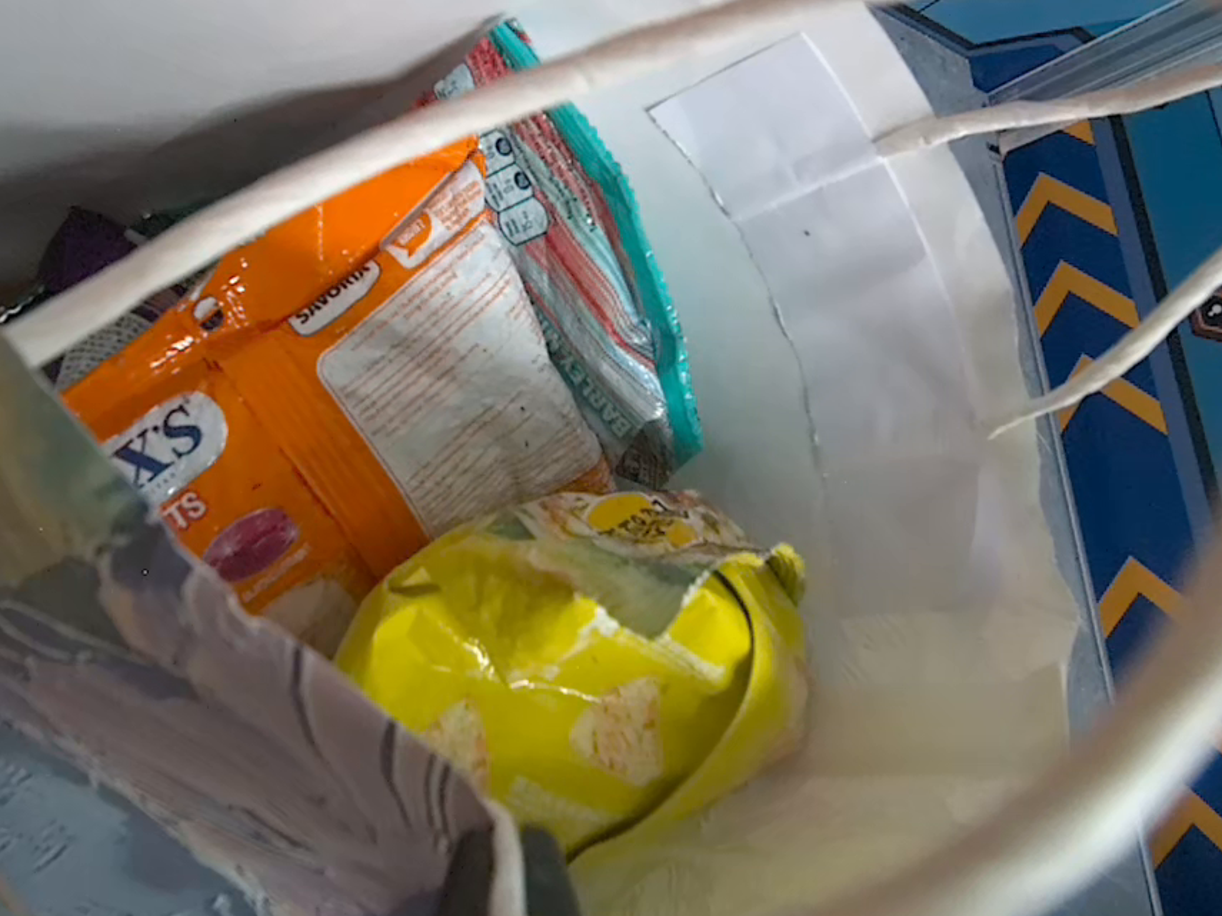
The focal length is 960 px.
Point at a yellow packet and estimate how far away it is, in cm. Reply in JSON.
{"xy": [586, 652], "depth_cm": 18.0}
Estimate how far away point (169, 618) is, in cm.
9.3
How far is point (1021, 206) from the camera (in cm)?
94.0
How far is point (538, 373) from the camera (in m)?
0.228
